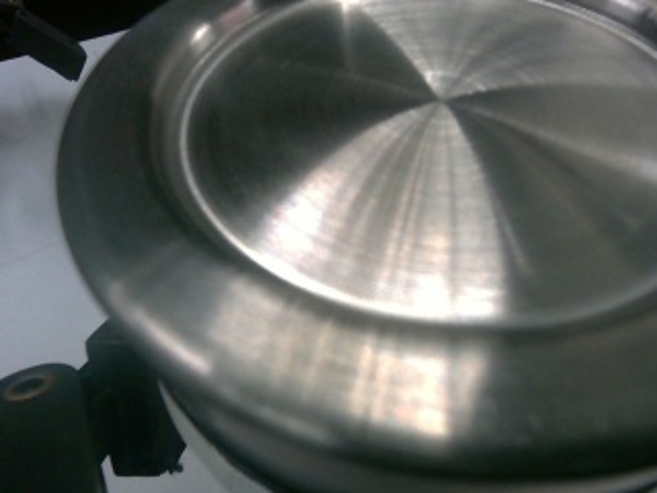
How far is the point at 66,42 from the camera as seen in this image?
29.1 centimetres

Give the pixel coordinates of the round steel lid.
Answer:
[442, 175]

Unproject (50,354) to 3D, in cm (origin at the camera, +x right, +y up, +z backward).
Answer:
(-12.2, -4.8, -20.7)

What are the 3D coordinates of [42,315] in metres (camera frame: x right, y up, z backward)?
(-0.134, -0.032, -0.221)

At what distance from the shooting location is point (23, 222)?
0.265 metres

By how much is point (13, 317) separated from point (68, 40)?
0.179 meters

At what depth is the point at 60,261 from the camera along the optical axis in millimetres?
243

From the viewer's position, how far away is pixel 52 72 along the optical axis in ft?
1.205

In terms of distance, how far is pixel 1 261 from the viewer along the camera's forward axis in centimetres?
24.7

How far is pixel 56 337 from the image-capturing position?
21.2 cm

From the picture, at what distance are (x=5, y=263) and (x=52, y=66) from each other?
0.134 metres

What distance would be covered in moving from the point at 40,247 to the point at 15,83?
18.9 cm

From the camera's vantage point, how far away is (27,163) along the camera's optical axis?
301 millimetres

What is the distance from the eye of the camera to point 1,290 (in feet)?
0.764
